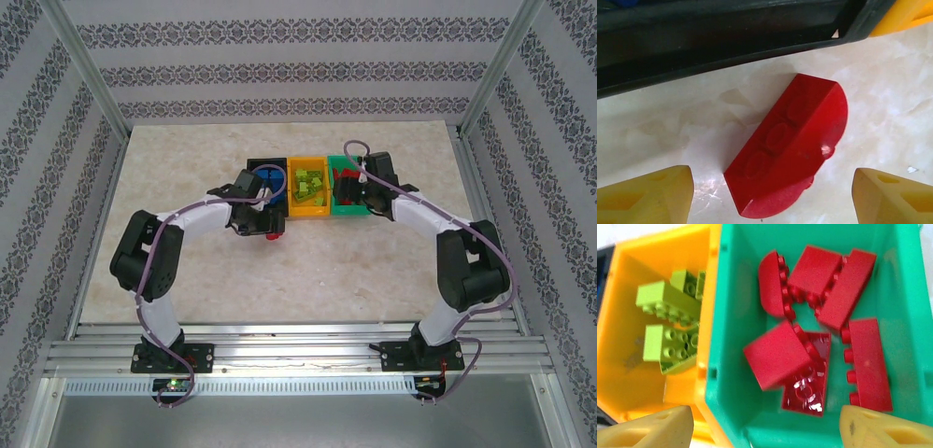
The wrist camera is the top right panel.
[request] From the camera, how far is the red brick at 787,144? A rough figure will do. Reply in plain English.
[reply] The depth of the red brick at 787,144 is 4 inches.
